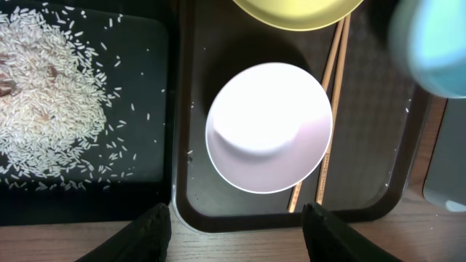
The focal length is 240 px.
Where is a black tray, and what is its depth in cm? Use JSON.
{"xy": [230, 43], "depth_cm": 22.7}
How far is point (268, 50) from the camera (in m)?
0.237
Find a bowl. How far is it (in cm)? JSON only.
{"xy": [269, 124], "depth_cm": 25.5}
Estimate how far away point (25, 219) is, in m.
0.199
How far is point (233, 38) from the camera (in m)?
0.227
